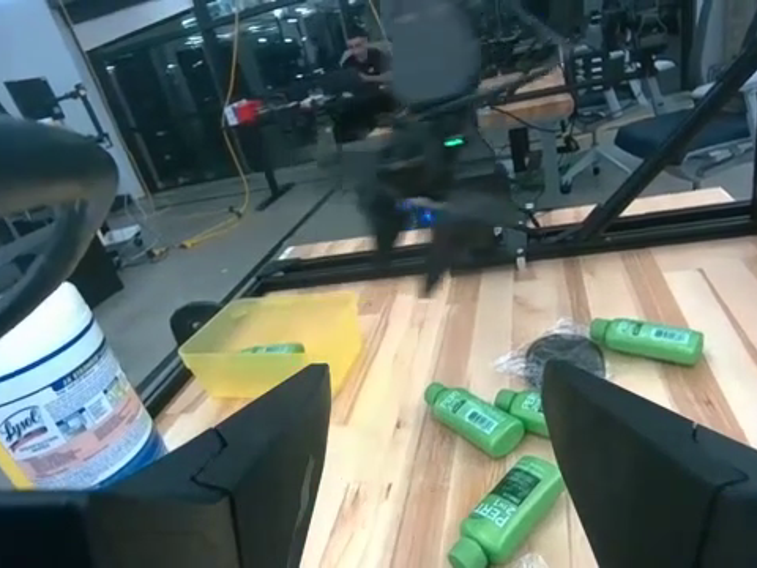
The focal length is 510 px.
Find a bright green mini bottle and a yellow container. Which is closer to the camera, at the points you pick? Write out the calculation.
Bright green mini bottle: at (661, 341), depth ≈ 46.6 cm
Yellow container: at (309, 321), depth ≈ 65.5 cm
Compare the depths: 46.6 < 65.5
Answer: bright green mini bottle
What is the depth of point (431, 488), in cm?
41.2
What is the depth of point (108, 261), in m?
3.627
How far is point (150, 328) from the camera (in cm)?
295.5
